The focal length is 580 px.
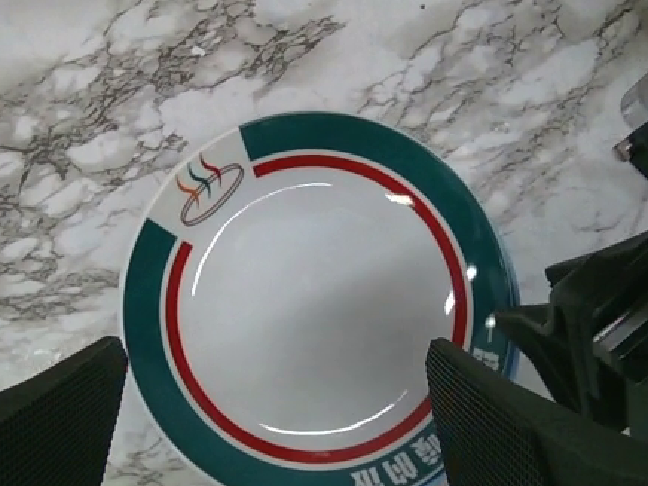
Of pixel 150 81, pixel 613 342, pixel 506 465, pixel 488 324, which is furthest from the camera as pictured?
pixel 150 81

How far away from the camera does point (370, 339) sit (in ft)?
1.033

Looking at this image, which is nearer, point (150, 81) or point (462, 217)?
point (462, 217)

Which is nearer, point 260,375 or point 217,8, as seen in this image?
point 260,375

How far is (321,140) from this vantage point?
306 mm

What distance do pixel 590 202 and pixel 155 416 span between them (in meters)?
0.288

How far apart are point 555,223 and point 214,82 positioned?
0.226m

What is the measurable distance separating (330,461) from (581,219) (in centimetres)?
21.6

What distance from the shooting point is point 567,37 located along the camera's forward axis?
1.258 ft

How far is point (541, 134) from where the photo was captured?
374 mm

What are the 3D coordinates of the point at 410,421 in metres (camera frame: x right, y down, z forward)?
(0.045, 0.093, 0.301)

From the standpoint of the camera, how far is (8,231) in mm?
331

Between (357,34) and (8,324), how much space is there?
0.271 metres

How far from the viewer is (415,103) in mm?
367

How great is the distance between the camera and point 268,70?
36.0 centimetres

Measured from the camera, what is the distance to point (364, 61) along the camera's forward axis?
36.7 cm

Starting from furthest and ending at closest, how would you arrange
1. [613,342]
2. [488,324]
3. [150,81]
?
[150,81], [488,324], [613,342]

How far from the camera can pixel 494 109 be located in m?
0.372

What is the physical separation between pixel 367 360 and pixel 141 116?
0.195 metres

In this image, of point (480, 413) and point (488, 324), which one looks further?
point (488, 324)

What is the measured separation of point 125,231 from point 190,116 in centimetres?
7.9

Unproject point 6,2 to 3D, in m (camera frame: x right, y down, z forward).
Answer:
(-0.191, -0.145, 0.348)

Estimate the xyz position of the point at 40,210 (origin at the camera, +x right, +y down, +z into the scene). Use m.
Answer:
(-0.166, -0.019, 0.334)
